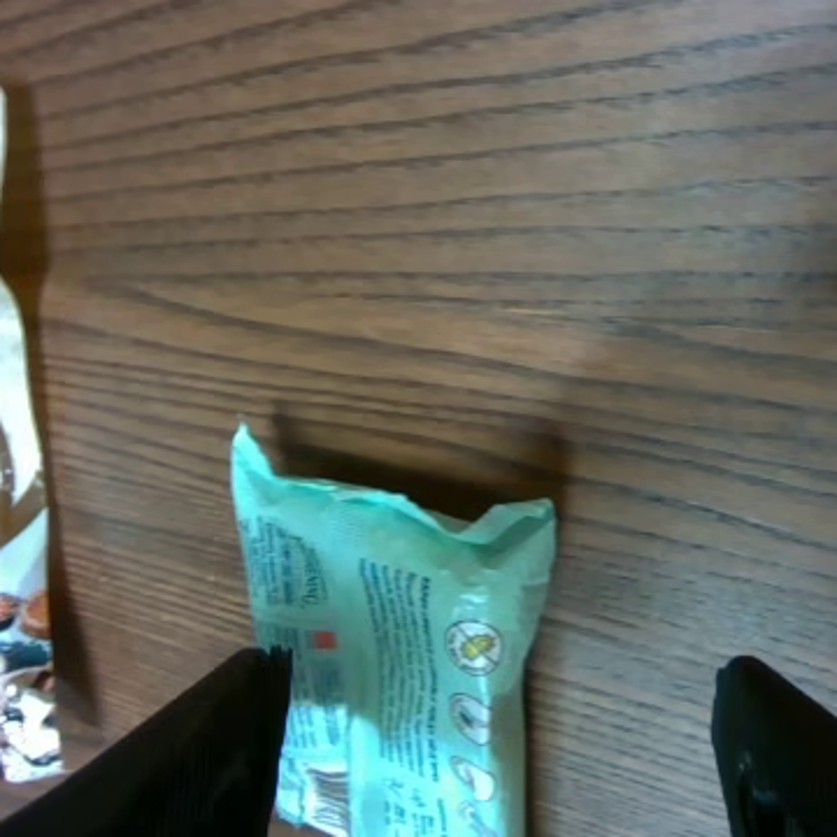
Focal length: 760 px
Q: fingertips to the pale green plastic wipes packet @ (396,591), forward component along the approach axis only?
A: 57 millimeters
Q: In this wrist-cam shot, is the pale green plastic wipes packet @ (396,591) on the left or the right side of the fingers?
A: left
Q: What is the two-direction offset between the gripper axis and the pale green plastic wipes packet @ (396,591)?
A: 23 millimeters to the left, then 28 millimeters down
